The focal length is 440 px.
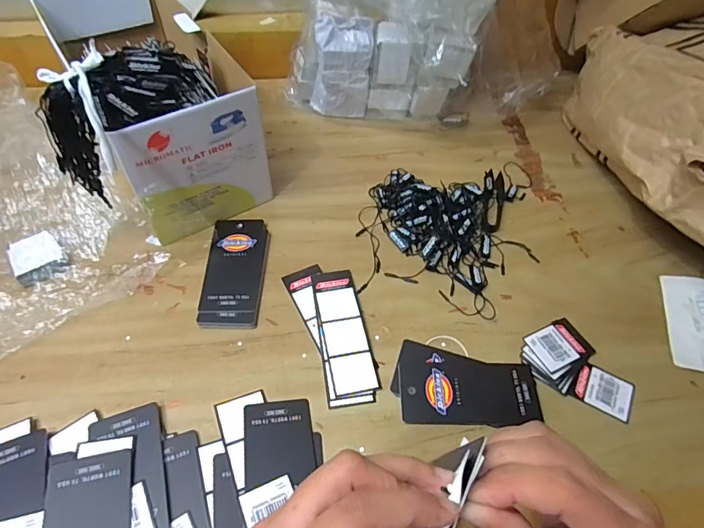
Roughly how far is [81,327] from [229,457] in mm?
180

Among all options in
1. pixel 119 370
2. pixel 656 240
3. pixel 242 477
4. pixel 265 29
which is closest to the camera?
pixel 242 477

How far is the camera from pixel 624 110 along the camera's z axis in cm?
43.5

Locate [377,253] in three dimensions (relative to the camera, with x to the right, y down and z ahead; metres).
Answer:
(0.026, -0.011, 0.438)

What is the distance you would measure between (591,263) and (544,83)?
0.242 m

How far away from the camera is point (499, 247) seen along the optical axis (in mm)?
446

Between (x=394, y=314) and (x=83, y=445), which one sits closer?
(x=83, y=445)

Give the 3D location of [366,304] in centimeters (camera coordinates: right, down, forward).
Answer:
(1.3, 3.7, 40.2)

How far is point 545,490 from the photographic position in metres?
0.159

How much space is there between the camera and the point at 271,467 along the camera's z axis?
0.310 meters

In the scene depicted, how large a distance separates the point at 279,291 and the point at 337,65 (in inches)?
10.97

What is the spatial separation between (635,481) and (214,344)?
0.339 metres

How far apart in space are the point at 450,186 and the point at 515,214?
0.076 m

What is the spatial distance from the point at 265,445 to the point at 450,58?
0.445 metres

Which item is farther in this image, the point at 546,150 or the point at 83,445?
the point at 546,150

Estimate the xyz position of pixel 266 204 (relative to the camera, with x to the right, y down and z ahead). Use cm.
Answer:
(-9.2, -6.4, 47.5)

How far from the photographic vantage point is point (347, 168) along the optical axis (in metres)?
0.516

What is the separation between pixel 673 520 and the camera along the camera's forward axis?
1.000 feet

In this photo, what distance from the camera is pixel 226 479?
0.301 meters

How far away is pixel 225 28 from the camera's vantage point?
22.39 inches

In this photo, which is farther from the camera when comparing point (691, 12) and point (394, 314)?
point (691, 12)

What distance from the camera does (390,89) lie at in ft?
1.754

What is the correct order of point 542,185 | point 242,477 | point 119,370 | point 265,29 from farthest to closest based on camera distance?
point 265,29, point 542,185, point 119,370, point 242,477
